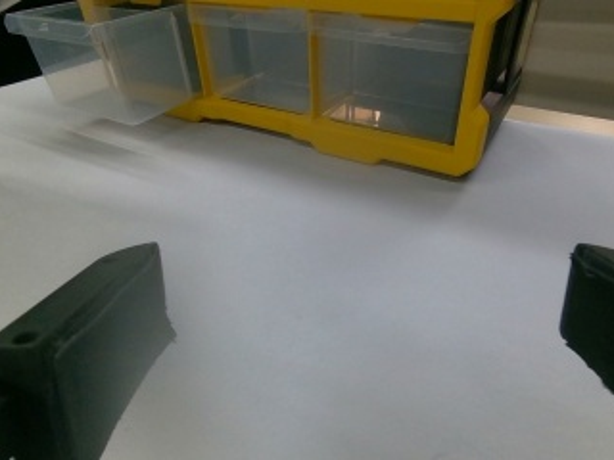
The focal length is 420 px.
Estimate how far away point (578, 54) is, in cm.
86.2
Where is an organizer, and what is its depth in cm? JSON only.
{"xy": [380, 79], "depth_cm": 30.3}
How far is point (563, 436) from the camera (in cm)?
15.9
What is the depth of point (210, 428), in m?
0.17
